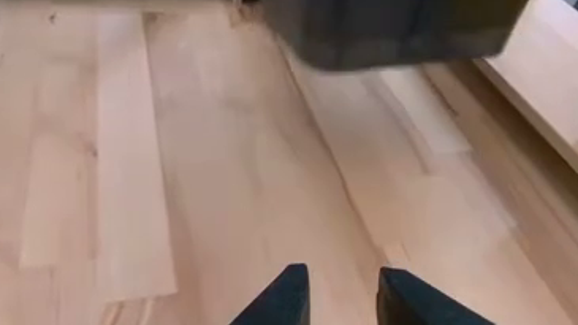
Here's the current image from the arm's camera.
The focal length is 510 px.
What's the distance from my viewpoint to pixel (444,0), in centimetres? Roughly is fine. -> 35 cm
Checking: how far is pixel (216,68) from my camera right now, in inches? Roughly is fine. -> 20 in
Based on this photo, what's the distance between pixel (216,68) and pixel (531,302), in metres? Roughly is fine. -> 0.34 m
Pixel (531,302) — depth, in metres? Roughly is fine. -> 0.34 m
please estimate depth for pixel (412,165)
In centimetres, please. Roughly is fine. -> 43 cm
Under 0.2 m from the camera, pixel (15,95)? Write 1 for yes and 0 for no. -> 0
